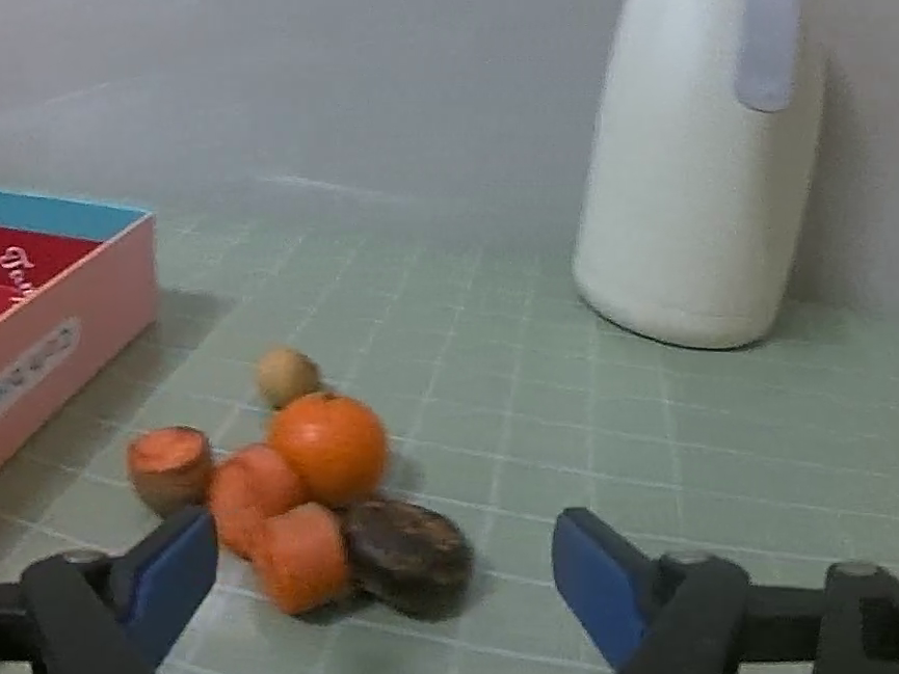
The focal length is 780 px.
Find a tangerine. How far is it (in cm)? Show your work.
Location: (331, 443)
Edge pixels: (294, 473), (377, 415)
Apparent size = √((377 - 294)² + (473 - 415)²) = 101 px
Actual size ≈ 3.5 cm
Distance from the camera = focal length × actual size / apparent size = 780 × 3.5 / 101 = 27.0 cm
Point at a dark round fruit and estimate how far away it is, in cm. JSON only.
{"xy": [408, 555], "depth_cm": 22.4}
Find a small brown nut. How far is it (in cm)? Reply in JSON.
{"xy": [286, 376], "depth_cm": 32.3}
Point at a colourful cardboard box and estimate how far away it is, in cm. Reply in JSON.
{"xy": [34, 350], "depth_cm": 28.6}
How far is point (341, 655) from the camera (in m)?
0.217
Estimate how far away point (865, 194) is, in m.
0.469
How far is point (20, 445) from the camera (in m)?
0.286
